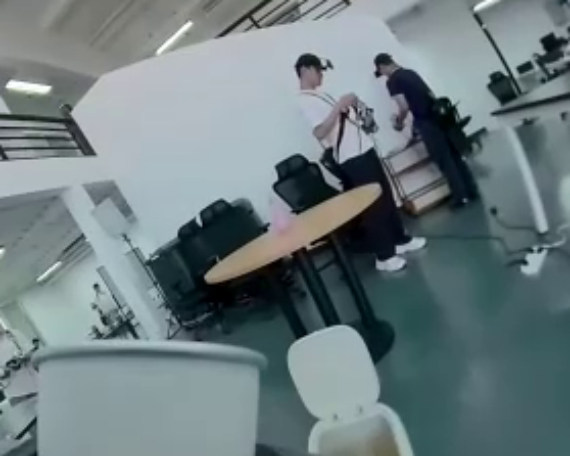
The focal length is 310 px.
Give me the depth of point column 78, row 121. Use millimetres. 3781 millimetres.
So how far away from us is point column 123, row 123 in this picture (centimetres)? 371.5 centimetres.
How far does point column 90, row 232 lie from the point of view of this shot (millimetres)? 3123 millimetres.
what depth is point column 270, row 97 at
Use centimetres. 348.8 centimetres.
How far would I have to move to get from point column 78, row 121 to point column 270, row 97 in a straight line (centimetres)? 268.8 centimetres.
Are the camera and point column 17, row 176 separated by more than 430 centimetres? Nope.
